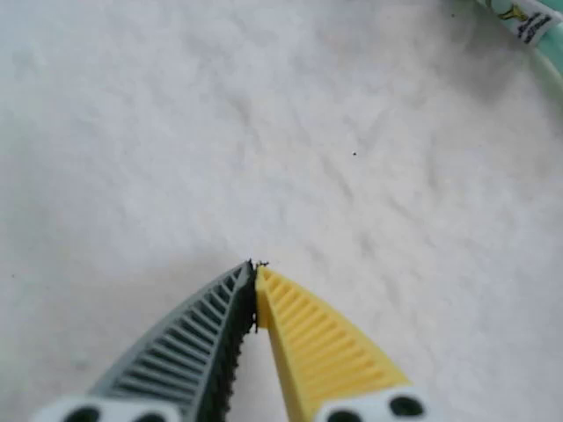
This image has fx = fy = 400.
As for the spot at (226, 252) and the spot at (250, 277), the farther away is the spot at (226, 252).
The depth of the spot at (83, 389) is 15.2 centimeters.
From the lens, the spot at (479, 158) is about 14.7 centimeters away.
